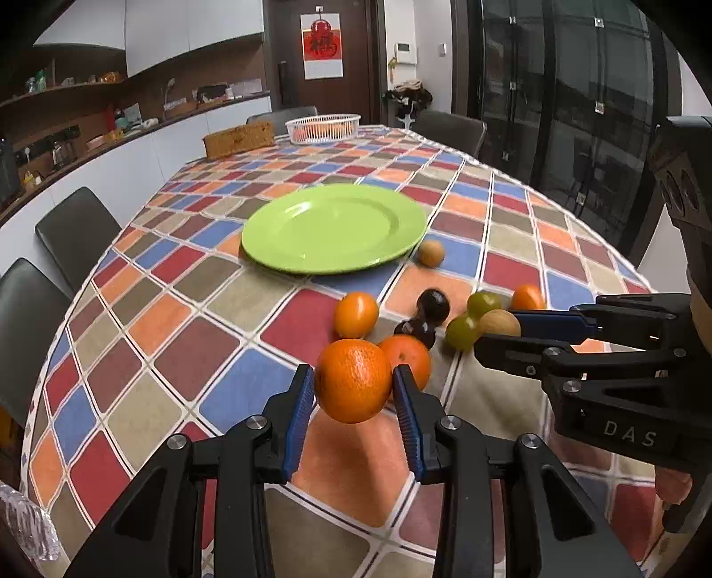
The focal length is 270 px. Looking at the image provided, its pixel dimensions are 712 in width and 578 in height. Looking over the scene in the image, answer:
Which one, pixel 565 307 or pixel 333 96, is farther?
pixel 333 96

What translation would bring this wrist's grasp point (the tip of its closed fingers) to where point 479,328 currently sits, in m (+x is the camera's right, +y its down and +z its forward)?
(0.078, -0.018, 0.025)

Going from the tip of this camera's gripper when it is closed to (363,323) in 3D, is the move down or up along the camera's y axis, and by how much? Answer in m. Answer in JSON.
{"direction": "up", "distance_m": 0.020}

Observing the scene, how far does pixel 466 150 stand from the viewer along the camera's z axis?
614mm

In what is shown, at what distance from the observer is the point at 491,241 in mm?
294

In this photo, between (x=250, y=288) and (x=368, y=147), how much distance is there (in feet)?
1.96

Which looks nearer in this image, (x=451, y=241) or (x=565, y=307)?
(x=565, y=307)

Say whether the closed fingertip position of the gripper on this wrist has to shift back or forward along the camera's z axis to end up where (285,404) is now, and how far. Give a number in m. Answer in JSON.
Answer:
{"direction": "back", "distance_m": 0.038}

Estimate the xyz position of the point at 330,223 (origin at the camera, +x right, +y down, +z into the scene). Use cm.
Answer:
(-2.7, -9.5, 32.1)

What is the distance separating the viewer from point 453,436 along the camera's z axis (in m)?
0.07

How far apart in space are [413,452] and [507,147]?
187.8 cm

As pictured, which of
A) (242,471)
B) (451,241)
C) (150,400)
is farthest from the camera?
(451,241)

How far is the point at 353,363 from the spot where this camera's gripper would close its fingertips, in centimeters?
1.6

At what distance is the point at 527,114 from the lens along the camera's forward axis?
103.8 cm

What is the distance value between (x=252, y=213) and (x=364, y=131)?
0.75m

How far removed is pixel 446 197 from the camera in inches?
15.39

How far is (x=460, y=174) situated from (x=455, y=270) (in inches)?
13.40

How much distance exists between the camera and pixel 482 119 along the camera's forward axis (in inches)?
56.03

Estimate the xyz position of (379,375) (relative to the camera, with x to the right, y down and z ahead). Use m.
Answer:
(0.012, 0.032, 0.117)

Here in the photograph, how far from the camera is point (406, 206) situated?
0.32m

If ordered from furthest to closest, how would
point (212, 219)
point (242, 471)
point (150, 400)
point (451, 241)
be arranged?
point (212, 219) → point (451, 241) → point (150, 400) → point (242, 471)

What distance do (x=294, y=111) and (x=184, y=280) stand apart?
1.18 m

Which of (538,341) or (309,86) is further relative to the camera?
(309,86)

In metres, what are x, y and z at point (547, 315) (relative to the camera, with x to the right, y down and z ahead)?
(0.110, 0.007, 0.127)

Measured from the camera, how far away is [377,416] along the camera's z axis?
15.6 centimetres

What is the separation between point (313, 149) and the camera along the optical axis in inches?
27.02

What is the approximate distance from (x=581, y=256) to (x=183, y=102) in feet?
7.69
